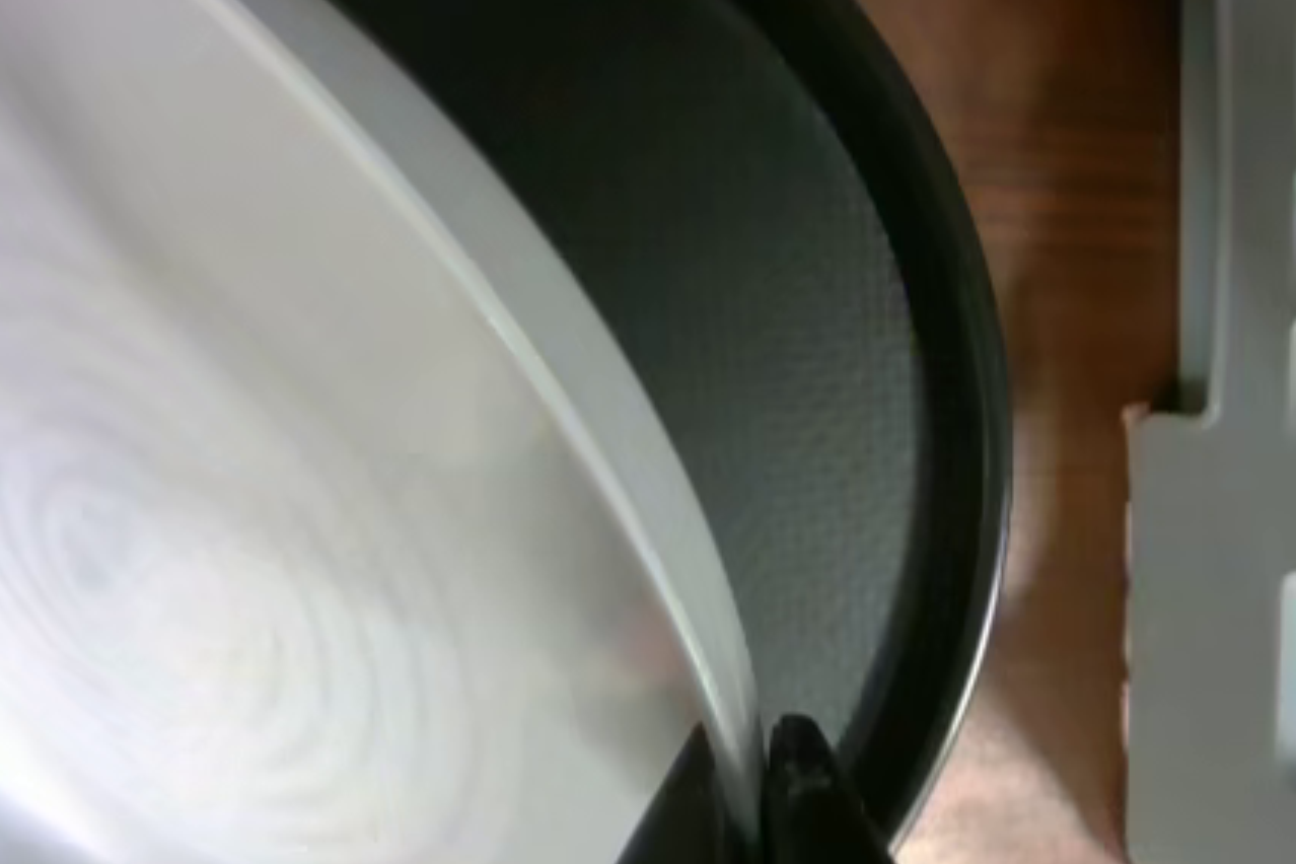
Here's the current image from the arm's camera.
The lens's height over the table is 26.0 cm.
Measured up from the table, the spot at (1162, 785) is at 1.9 cm.
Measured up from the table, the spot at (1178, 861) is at 2.5 cm.
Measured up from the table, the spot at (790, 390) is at 0.0 cm.
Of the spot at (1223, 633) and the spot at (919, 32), the spot at (1223, 633) is higher.
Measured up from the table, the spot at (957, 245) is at 2.2 cm.
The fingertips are 17.6 cm off the table.
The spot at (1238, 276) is 4.3 cm above the table.
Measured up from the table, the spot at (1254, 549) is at 5.1 cm.
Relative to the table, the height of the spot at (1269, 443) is 5.5 cm.
